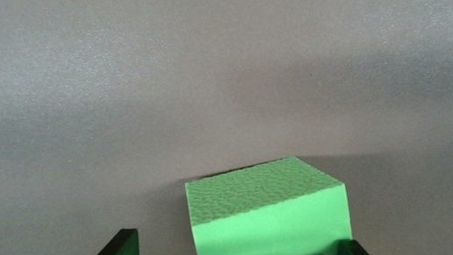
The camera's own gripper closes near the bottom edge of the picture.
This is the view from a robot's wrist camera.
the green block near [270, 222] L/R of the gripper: right
